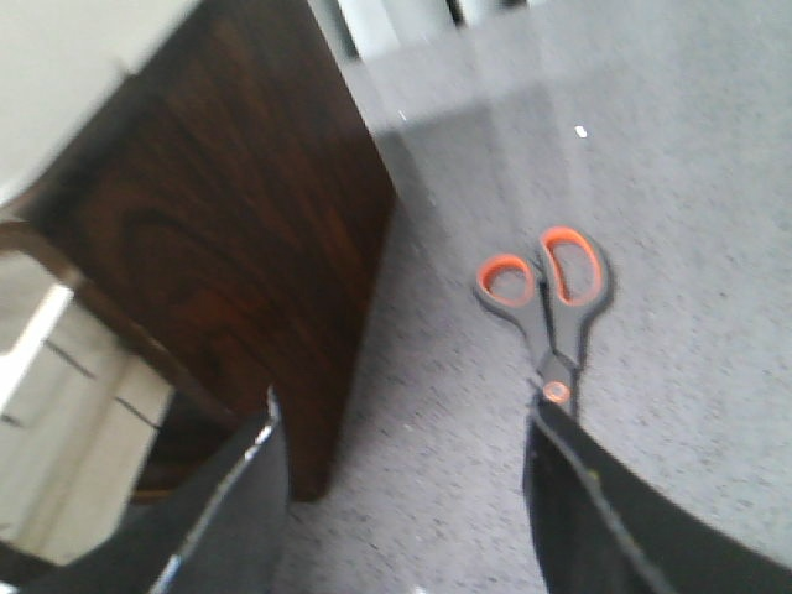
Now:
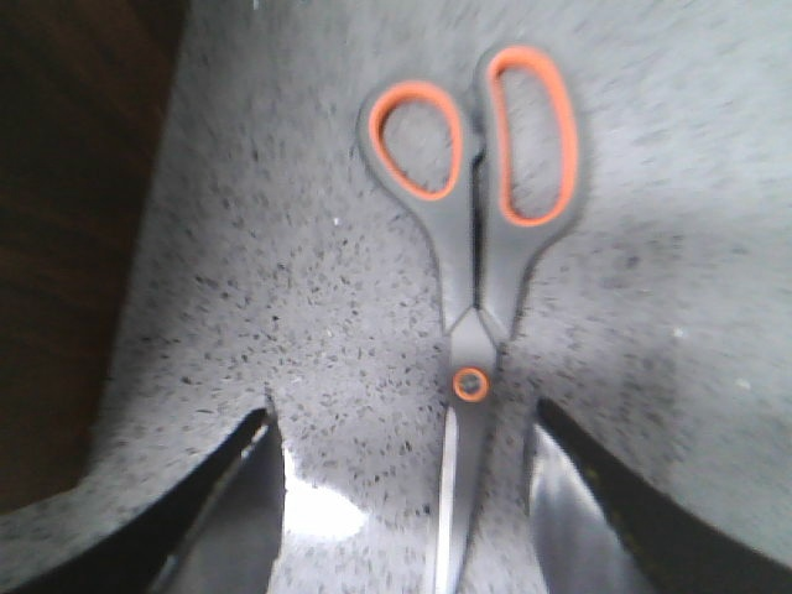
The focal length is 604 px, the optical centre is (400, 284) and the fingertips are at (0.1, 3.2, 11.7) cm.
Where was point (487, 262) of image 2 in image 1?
[557, 329]
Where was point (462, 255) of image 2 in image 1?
[540, 326]
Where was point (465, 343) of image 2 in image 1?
[549, 370]
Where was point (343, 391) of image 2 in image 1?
[478, 419]
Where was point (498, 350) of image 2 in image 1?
[572, 374]
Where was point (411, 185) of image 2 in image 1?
[505, 300]
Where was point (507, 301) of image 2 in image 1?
[574, 345]
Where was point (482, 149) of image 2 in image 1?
[544, 278]
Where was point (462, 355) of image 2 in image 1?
[548, 378]
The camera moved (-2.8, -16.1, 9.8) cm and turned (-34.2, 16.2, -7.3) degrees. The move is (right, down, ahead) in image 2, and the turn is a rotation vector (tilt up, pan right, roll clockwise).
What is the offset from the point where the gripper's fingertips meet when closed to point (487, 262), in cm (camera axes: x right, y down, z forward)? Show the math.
Match in image 1: (557, 329)
Lens distortion: small
Corrected for the turn = (557, 329) rotated by (34.2, -16.2, 7.3) degrees = (405, -48)
Parallax in y = -48 - 262 = -310 px
Pixels from centre = -48 - 284 = -332 px
Depth = (focal length * move down - pixels from centre * move ahead) / parallax = (604 * (-16.1) - (-332) * 9.8) / (-310) = (-9724.4 - (-3253.6)) / (-310) = -6470.8 / (-310) = 20.9 cm
Right of the camera = (x - centre x) * depth / focal length = (487 - 400) * 20.9 / 604 = 3.0 cm
Down from the camera = (y - centre y) * depth / focal length = (262 - 284) * 20.9 / 604 = -0.8 cm
Offset = (right, down, depth) - fingertips = (3.0, -0.8, 20.9) - (0.1, 3.2, 11.7) = (2.9, -4.0, 9.2) cm
Would the fingertips close on that exact spot? no
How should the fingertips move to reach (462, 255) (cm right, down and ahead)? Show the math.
Match in image 1: (540, 326)
Lens distortion: small
Corrected for the turn = (540, 326) rotated by (34.2, -16.2, 7.3) degrees = (388, -56)
Parallax in y = -56 - 255 = -311 px
Pixels from centre = -56 - 284 = -340 px
Depth = (focal length * move down - pixels from centre * move ahead) / parallax = (604 * (-16.1) - (-340) * 9.8) / (-311) = (-9724.4 - (-3332)) / (-311) = -6392.4 / (-311) = 20.6 cm
Right of the camera = (x - centre x) * depth / focal length = (462 - 400) * 20.6 / 604 = 2.1 cm
Down from the camera = (y - centre y) * depth / focal length = (255 - 284) * 20.6 / 604 = -1.0 cm
Offset = (right, down, depth) - fingertips = (2.1, -1.0, 20.6) - (0.1, 3.2, 11.7) = (2.0, -4.2, 8.9) cm
Would the fingertips close on that exact spot? no
